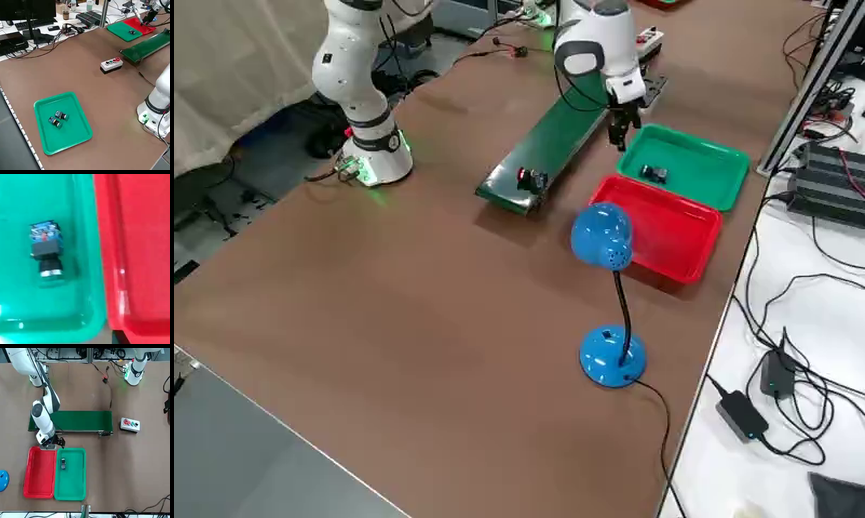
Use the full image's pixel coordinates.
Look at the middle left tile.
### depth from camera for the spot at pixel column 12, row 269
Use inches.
~10.9 in

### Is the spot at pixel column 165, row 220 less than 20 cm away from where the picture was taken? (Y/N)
N

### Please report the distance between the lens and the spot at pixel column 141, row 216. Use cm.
~27.1 cm

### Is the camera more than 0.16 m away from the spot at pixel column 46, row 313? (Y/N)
Y

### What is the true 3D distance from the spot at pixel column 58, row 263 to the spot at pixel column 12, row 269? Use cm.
~7.2 cm

